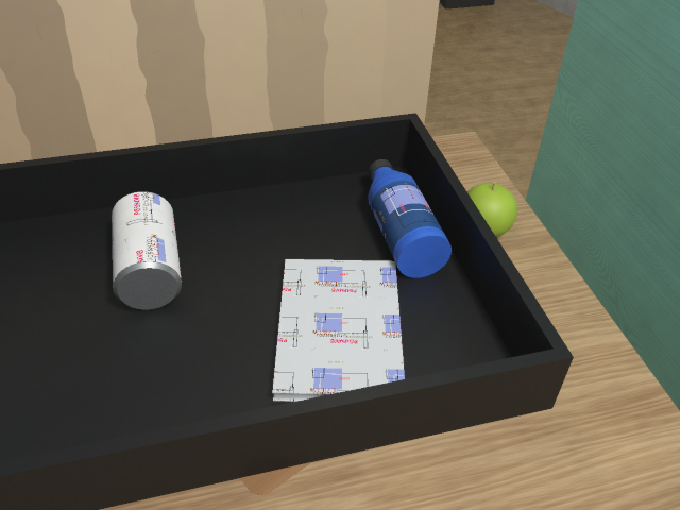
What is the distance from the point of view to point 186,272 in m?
0.73

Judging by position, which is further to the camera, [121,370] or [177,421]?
[121,370]

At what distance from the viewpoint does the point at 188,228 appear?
781mm

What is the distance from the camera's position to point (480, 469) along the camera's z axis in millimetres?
565

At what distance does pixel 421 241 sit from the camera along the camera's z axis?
0.69 m

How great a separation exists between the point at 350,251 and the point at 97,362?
292 mm

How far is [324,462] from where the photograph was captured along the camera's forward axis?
1.860ft

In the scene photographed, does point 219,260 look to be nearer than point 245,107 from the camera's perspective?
Yes

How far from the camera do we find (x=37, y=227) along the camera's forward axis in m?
0.78

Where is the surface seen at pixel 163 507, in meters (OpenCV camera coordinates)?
(-0.142, 0.203, 0.535)

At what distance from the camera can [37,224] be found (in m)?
0.78

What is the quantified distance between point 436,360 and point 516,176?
6.091ft

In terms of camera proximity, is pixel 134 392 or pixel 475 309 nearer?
pixel 134 392

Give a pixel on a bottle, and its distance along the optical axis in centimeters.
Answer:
(407, 221), 70.8 centimeters

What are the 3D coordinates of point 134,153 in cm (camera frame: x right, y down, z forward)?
(-23.6, -11.7, 76.6)

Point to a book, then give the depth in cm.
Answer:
(337, 328), 65.6 cm

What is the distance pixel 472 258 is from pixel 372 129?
0.22m

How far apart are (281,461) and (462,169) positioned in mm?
484

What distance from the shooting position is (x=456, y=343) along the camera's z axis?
26.04 inches

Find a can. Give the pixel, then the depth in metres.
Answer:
[145,251], 0.655 metres
